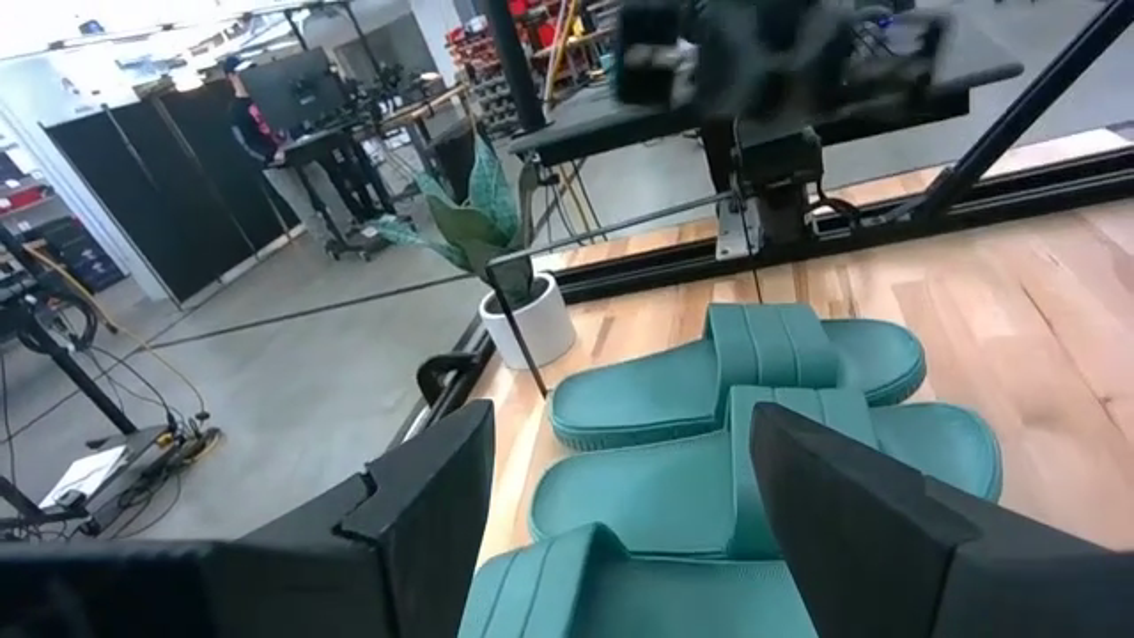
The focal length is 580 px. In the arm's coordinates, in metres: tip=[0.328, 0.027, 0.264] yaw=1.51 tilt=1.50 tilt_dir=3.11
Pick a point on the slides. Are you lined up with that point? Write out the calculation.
Slides: pixel (667, 493)
Where the gripper would land if lowered vertically: below the image
Offset right in the image ≈ -0.013 m
Offset up in the image ≈ 0.228 m
Image right, in the arm's axes = (cos(yaw), sin(yaw)) = (cos(1.51), sin(1.51)) = (0.061, 0.998)
Image up, in the arm's axes = (-sin(yaw), cos(yaw)) = (-0.998, 0.061)
Move = offset right × image right + offset up × image up = -0.013 × (0.061, 0.998) + 0.228 × (-0.998, 0.061) = (-0.228, 0.001) m
Goal = tip + move = (0.328, 0.027) + (-0.228, 0.001) = (0.100, 0.028) m
Length of the move = √((-0.228)² + 0.001²) = 0.228 m
Lined up (within 0.02 m)? 0.228 ≥ 0.02, so no
